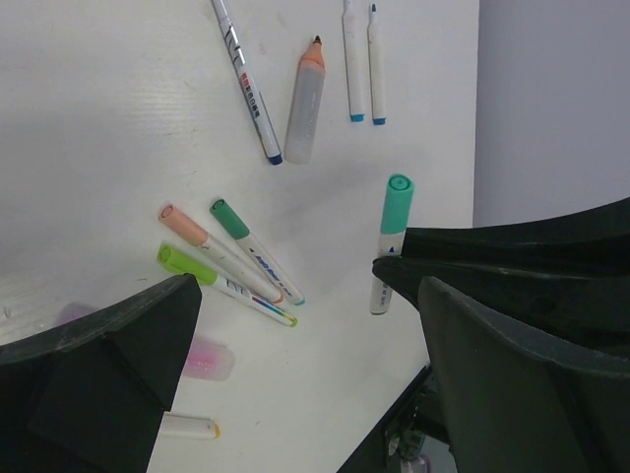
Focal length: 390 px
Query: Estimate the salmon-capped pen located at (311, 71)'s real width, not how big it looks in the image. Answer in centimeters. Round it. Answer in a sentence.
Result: The span of the salmon-capped pen located at (311, 71) from edge to edge is 2 cm.
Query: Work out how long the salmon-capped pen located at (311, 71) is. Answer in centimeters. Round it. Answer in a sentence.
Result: Lengthwise, the salmon-capped pen located at (311, 71) comes in at around 10 cm.
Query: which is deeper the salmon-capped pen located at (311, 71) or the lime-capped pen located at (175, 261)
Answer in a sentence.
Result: Seen from the camera, of the salmon-capped pen located at (311, 71) and the lime-capped pen located at (175, 261) the further one is the salmon-capped pen.
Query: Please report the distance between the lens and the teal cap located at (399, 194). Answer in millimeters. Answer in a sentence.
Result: Looking through the camera, the teal cap located at (399, 194) is about 167 mm away.
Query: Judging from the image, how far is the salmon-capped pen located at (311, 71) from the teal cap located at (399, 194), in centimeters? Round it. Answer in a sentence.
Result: Taking depth into account, the salmon-capped pen located at (311, 71) and the teal cap located at (399, 194) are 18 cm apart.
